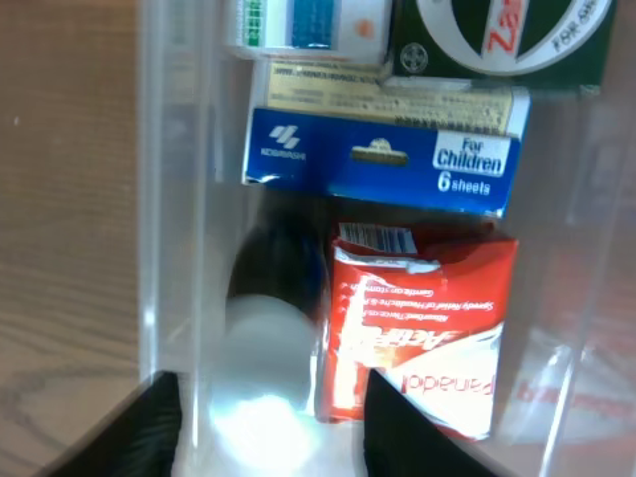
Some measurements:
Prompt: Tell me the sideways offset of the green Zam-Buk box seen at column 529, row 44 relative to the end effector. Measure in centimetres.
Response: 8 centimetres to the right

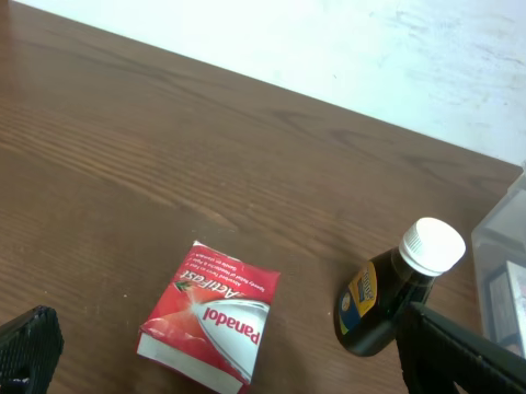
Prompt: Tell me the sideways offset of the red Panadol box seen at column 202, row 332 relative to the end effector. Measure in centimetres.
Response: 1 centimetre to the left

